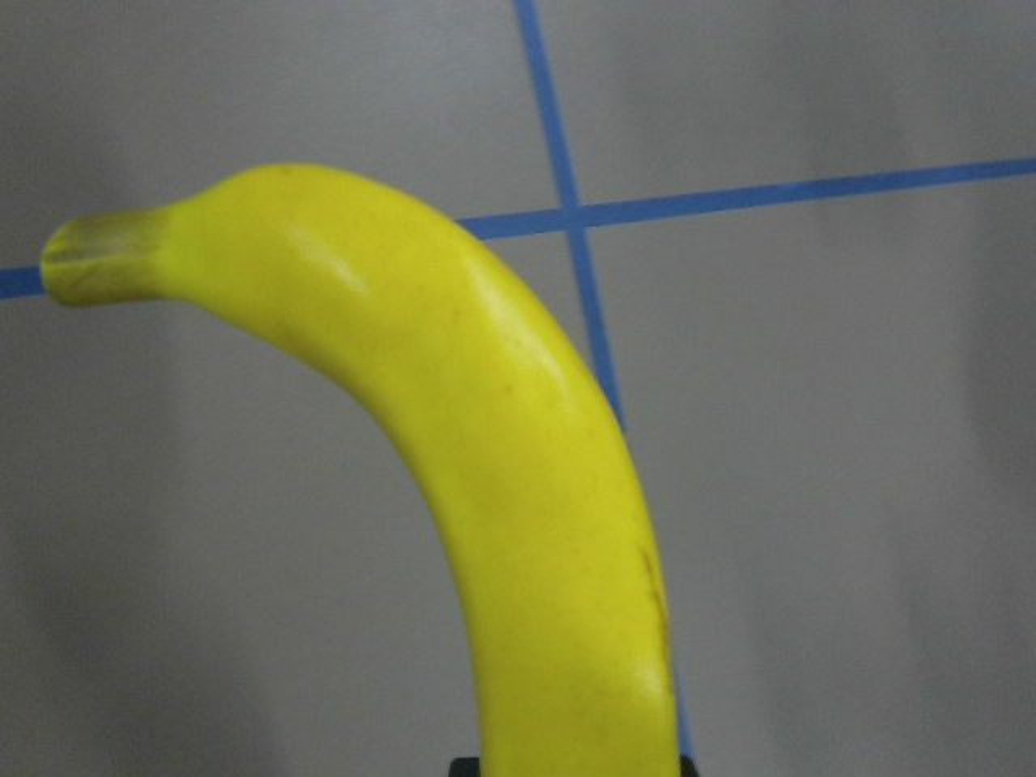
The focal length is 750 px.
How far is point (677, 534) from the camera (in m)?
0.357
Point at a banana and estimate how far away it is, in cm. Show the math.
Position in the image: (314, 258)
Edge pixels: (200, 194), (674, 717)
Size in the image = √((674 - 200)² + (717 - 194)²) = 706 px
Physical size ≈ 13.4 cm
Depth = focal length · physical size / size in the image = 750 · 13.4 / 706 = 14.2 cm
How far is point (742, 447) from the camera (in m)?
0.373
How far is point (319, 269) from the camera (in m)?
0.136
